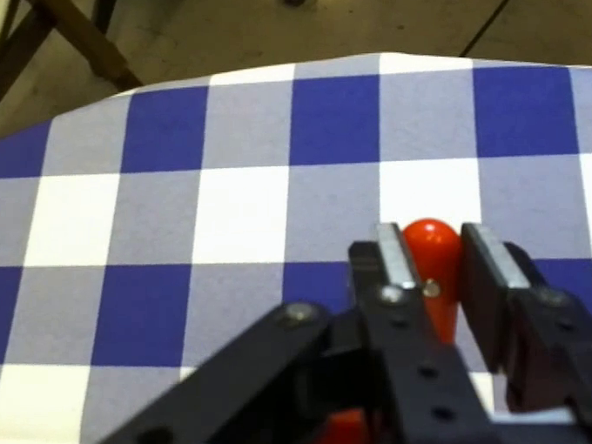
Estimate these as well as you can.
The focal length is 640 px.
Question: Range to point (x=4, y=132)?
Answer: approximately 123.2cm

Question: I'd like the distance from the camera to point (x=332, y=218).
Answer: approximately 27.0cm

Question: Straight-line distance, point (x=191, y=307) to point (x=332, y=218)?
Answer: approximately 7.0cm

